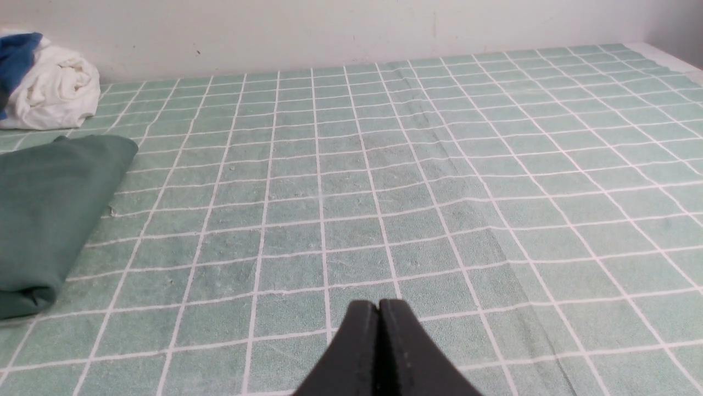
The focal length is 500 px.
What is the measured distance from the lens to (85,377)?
0.954 feet

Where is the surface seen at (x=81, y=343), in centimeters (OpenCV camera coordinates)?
(-17.5, 8.5, 31.2)

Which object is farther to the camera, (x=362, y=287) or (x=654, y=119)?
(x=654, y=119)

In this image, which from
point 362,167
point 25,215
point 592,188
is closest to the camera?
point 25,215

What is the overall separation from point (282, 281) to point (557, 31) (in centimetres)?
64.6

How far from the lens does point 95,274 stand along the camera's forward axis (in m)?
0.368

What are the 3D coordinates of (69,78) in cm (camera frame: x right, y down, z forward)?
(-38.0, -16.7, 65.1)

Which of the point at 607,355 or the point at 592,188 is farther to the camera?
the point at 592,188

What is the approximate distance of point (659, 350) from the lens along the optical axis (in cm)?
29.3

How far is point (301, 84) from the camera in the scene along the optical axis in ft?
2.273

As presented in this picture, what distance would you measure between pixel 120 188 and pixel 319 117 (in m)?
0.236

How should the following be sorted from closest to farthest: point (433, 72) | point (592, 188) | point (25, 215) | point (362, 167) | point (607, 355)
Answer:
point (607, 355), point (25, 215), point (592, 188), point (362, 167), point (433, 72)

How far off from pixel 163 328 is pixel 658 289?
32.6 cm

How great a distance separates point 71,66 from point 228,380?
0.565 m

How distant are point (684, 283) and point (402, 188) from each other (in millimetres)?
226

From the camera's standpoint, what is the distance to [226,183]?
0.471m

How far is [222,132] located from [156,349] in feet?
1.028

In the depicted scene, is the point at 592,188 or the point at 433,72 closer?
the point at 592,188

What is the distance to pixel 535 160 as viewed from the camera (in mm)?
493

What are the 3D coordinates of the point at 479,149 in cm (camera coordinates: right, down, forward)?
(12.2, -6.0, 51.8)

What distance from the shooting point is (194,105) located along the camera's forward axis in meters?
0.638

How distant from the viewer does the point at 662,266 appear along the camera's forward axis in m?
0.354

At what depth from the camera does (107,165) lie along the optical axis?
0.449 m
